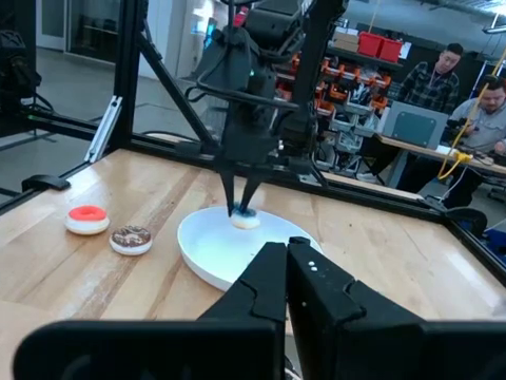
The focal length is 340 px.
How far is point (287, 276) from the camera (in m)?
0.081
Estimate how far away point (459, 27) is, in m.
3.683
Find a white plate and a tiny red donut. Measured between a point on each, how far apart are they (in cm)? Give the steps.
White plate: pixel (220, 247), depth: about 44.1 cm
Tiny red donut: pixel (84, 212), depth: about 42.2 cm
Difference in the image plane: about 17.3 cm
Depth difference = 44.1 - 42.2 = 1.9 cm
Distance = sqrt(difference in the image plane^2 + depth difference^2) = sqrt(17.3^2 + 1.9^2) = 17.4 cm
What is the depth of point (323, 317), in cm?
6.5
